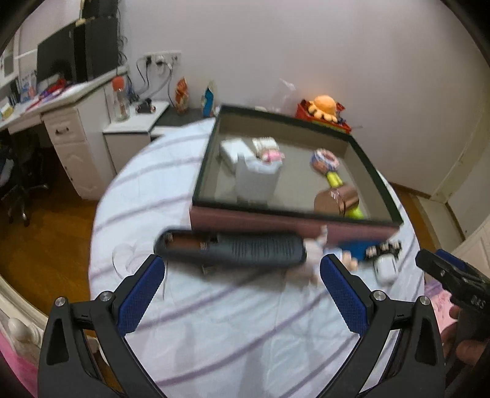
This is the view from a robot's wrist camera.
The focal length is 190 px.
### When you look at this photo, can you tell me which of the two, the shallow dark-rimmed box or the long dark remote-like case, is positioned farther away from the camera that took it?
The shallow dark-rimmed box

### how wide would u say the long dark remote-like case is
3.5 cm

